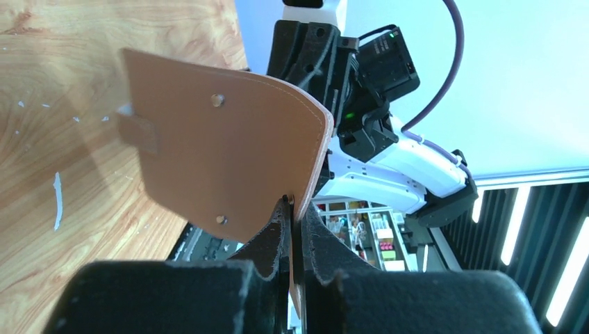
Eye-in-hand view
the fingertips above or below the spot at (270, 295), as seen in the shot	above
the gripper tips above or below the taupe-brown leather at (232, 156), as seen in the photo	below
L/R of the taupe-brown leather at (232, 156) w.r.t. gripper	left
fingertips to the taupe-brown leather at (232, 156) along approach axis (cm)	2.9
